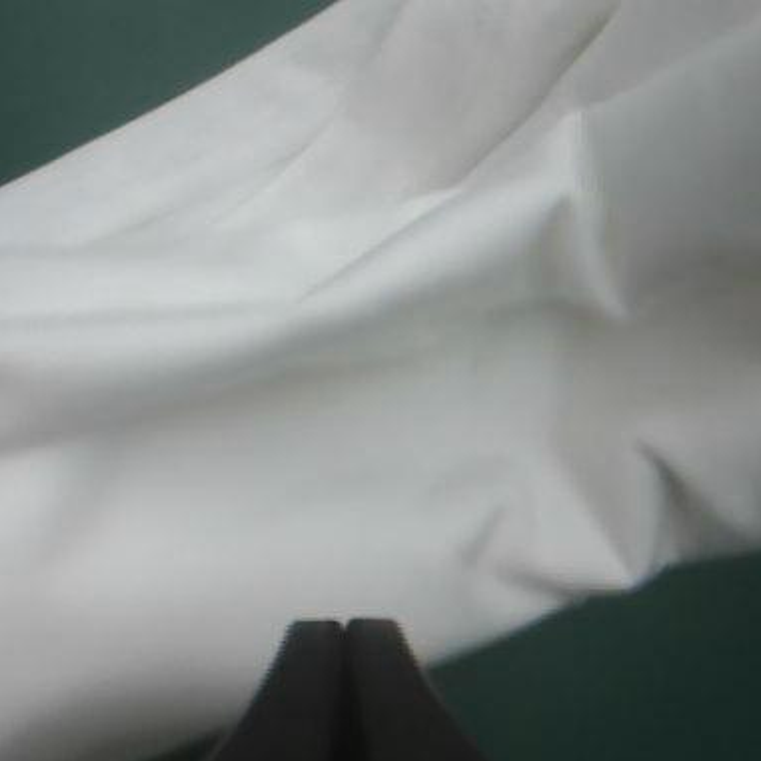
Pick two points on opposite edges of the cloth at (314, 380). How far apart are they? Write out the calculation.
Real span ≈ 12.0 cm
Opposite edges: (210, 82), (397, 618)
Apparent span = sqrt((397 - 210)^2 + (618 - 82)^2) = 568 px
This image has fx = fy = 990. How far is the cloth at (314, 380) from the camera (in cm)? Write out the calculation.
Distance = focal length * real span / apparent span = 990 * 12.0 / 568 = 20.9 cm
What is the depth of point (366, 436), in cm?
21.8
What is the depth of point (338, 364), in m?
0.215
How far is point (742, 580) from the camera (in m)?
0.225
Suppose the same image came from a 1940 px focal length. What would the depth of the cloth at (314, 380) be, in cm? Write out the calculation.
Distance = focal length * real span / apparent span = 1940 * 12.0 / 568 = 41.0 cm
